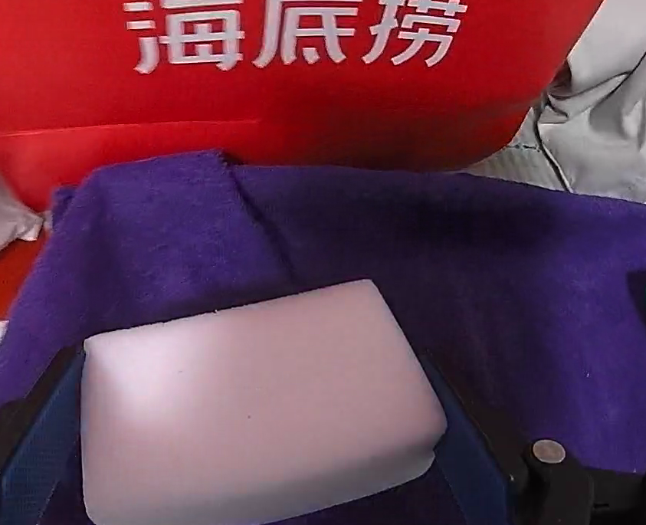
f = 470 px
Q: Which is closer: the point at (520, 487), the crumpled purple towel at (451, 278)? Reply in plain English.
A: It looks like the point at (520, 487) is nearer.
Q: Distance from camera: which is greater, the point at (133, 250) or the point at (320, 362)? Reply in plain English.
A: The point at (133, 250) is further.
Q: Who's closer to the camera, the point at (605, 177) or the pale pink foam block at (259, 409)? Reply in plain English.
A: Pretty sure it's the pale pink foam block at (259, 409).
Q: Please verify whether the lens is less than 2 in from the point at (270, 371).
A: no
Q: For this image, determine the depth of the point at (90, 41). Reply in plain English.
A: Approximately 4.1 in.
Q: How far back from the lens is the point at (361, 357)? Reply in plain English.
A: It's about 4.4 in away.
Q: Can you estimate how far the point at (605, 177) is from the pale pink foam block at (259, 409)? Reply in plain English.
A: Close to 8.2 in.
